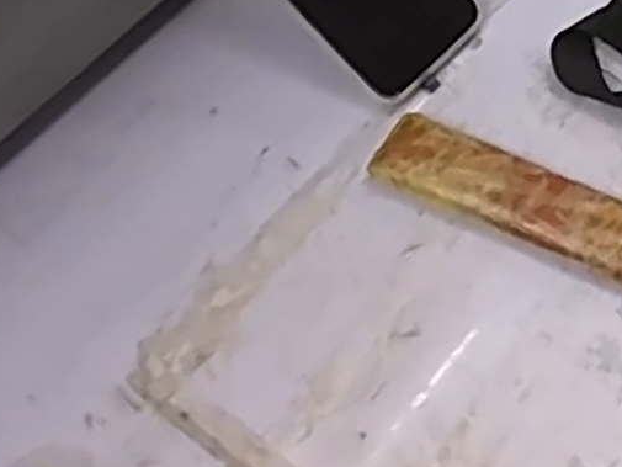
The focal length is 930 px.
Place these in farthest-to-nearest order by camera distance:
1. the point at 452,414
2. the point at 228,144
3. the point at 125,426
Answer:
the point at 228,144
the point at 125,426
the point at 452,414

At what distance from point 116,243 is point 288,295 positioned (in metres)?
0.090

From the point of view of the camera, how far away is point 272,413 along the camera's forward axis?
42.7 centimetres

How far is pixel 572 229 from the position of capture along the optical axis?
0.407 metres

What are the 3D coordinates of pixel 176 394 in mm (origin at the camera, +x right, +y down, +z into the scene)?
(-54, 70, 445)

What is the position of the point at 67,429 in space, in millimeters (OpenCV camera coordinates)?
(-98, 84, 452)

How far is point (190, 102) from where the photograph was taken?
51.5cm

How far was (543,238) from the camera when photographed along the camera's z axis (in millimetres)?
411

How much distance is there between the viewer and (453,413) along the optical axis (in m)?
0.405

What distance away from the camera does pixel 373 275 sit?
44.4cm

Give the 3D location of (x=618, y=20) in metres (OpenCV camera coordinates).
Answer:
(0.152, -0.108, 0.449)

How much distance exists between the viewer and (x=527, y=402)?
398mm

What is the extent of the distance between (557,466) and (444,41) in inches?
8.71

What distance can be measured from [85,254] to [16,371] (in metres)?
0.060

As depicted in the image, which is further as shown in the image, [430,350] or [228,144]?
[228,144]

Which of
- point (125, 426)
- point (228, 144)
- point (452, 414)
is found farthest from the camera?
point (228, 144)

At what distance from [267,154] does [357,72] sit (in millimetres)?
61

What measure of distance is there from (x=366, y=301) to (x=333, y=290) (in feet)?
0.056

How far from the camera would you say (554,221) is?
1.349ft

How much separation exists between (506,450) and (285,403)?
0.099 meters

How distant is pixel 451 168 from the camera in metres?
0.437
